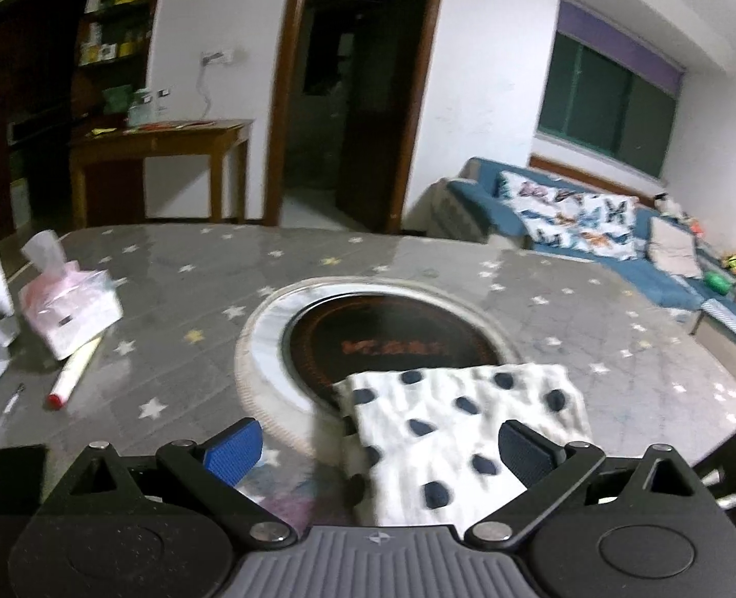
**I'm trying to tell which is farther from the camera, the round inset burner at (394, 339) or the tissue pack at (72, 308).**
The round inset burner.

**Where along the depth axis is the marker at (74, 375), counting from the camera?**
About 0.9 ft.

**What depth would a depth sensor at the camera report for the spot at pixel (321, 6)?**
About 9.7 ft.

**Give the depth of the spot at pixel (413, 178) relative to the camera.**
About 7.5 ft.

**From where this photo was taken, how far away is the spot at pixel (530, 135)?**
About 7.2 ft.

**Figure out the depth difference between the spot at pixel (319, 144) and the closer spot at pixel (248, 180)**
About 5.5 ft.

